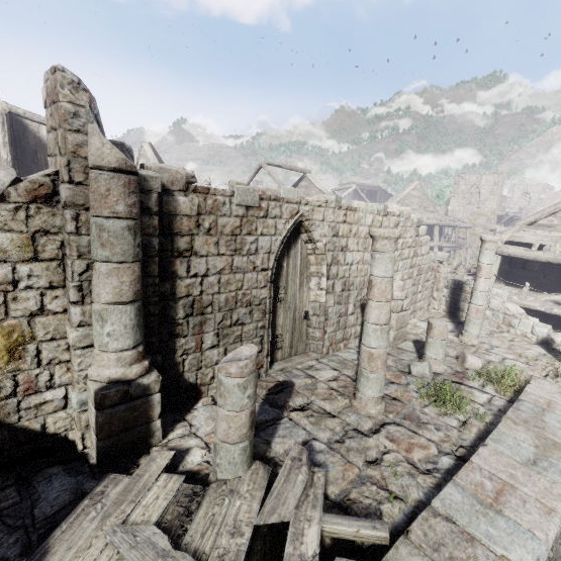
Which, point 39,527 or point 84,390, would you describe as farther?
point 84,390

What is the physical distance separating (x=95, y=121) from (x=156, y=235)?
72.6 inches

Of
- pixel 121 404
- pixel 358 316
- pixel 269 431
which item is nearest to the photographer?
pixel 121 404

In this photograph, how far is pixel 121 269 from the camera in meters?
5.08

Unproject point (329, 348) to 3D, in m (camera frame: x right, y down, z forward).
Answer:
(1.51, 2.05, 9.96)

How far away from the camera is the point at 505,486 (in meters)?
4.92

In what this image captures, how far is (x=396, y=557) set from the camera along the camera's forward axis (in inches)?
154

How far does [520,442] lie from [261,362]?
552 centimetres

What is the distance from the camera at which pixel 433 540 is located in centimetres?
412

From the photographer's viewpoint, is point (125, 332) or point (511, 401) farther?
point (511, 401)

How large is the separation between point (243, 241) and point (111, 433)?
13.6 feet

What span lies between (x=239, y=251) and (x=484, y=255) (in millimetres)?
9011

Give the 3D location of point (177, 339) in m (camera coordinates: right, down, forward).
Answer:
(-2.05, 1.16, 6.69)

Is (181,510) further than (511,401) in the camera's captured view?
No

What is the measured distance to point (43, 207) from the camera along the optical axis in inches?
188

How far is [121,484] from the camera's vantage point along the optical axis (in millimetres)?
4798

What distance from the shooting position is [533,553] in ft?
13.2

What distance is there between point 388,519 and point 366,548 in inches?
23.1

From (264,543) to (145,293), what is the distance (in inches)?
156

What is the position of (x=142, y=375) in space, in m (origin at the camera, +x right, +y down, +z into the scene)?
(-2.29, 1.57, 5.61)

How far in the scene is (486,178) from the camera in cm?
4134

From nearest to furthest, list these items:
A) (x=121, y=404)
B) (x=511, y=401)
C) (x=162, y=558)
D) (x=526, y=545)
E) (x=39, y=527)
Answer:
(x=162, y=558) < (x=526, y=545) < (x=39, y=527) < (x=121, y=404) < (x=511, y=401)

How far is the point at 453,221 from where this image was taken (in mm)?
33902
